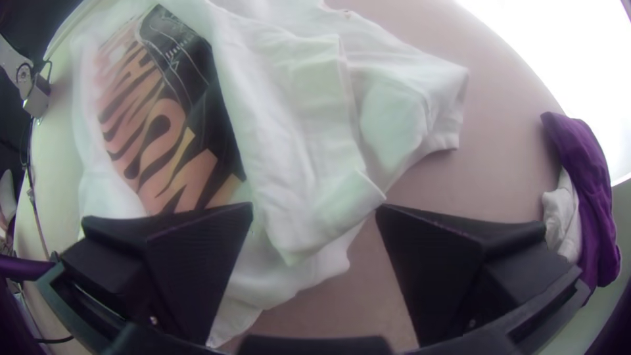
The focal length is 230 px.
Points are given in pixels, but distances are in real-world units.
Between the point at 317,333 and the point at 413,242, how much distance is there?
11.5cm

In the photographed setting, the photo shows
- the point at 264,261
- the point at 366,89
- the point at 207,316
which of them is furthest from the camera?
the point at 366,89

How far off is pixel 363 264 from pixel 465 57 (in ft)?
0.88

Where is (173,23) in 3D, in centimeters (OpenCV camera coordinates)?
(-19.1, -16.9, 22.2)

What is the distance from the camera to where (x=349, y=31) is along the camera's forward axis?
184 millimetres

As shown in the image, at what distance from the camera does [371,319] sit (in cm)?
13.0

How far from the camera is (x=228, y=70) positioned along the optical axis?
0.429 ft

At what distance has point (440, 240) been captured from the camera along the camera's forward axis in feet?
0.20

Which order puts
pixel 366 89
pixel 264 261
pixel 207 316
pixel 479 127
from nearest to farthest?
pixel 207 316
pixel 264 261
pixel 366 89
pixel 479 127

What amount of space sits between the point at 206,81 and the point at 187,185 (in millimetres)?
97

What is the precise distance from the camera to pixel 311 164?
0.12 meters

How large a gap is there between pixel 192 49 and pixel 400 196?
0.818 feet

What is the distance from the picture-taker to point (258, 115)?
12.3 cm

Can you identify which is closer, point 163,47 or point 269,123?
point 269,123

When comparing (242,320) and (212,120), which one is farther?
(212,120)

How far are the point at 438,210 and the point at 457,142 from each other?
0.06 m

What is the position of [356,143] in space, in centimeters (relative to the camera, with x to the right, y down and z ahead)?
(2.4, -0.4, 13.6)

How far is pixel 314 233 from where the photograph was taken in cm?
10.8

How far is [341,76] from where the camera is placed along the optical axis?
14.3cm

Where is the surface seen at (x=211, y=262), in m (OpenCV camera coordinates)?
(-0.040, 0.043, 0.072)

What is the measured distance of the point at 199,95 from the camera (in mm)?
183

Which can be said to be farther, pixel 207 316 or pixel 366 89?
pixel 366 89

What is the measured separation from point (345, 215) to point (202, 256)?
0.07 m
